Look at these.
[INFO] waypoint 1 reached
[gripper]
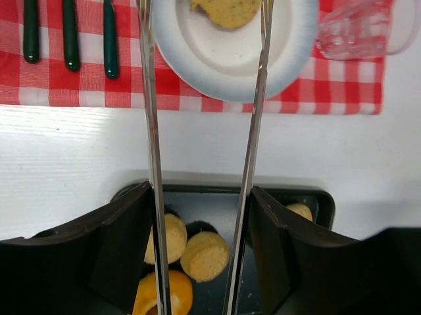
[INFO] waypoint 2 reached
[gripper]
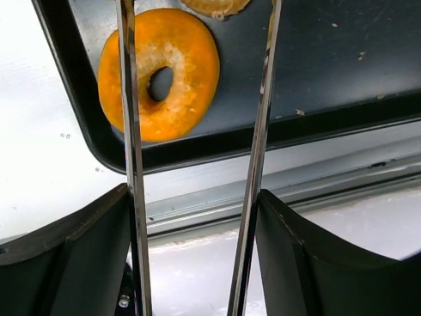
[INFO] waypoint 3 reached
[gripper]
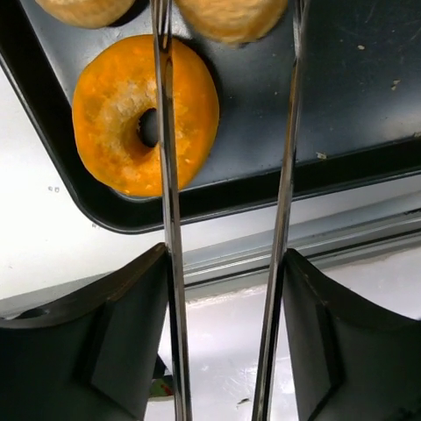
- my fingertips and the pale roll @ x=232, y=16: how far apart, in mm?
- 113 millimeters.
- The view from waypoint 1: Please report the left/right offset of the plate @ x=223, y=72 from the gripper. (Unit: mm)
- 20 millimeters right.
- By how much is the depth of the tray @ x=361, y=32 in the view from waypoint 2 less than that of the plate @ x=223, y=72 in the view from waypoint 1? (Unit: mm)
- 57 millimeters.
